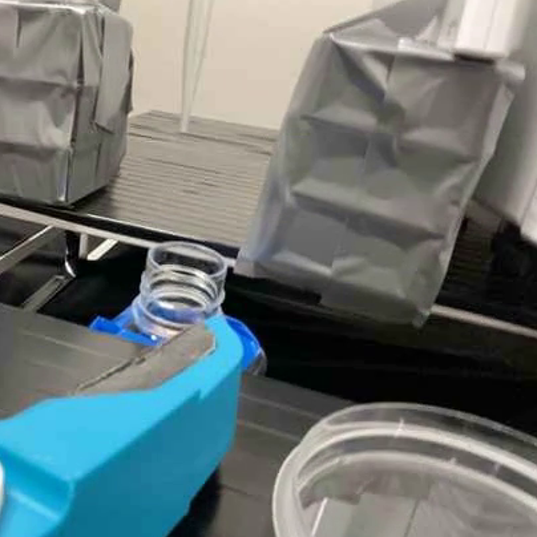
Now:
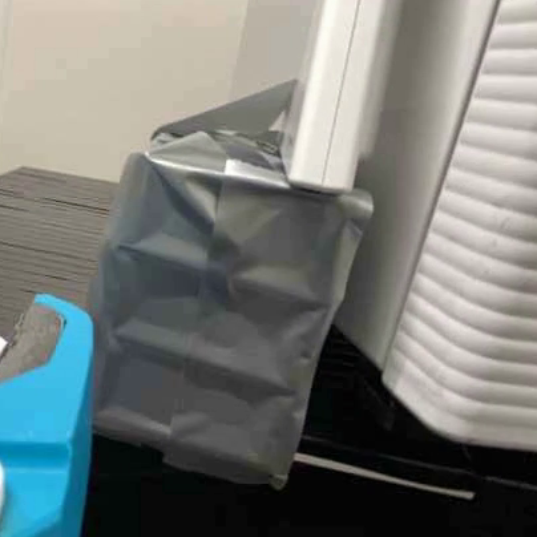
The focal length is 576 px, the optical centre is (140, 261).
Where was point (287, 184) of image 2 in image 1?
[451, 55]
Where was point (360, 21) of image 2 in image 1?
out of view
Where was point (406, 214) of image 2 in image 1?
out of view
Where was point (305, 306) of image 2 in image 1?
[458, 160]
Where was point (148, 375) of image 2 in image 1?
[315, 225]
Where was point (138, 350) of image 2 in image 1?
[309, 203]
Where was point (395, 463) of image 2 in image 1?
[525, 314]
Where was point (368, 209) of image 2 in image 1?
[520, 76]
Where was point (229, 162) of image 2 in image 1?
[401, 40]
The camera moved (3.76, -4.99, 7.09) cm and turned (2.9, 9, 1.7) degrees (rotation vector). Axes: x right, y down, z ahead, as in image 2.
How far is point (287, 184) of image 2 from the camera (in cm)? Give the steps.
Match in image 1: (451, 55)
Lens distortion: too large to triangulate
Depth: about 19.5 cm
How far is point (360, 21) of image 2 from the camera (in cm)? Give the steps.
Match in image 1: out of view, so can't triangulate
Depth: about 18.2 cm
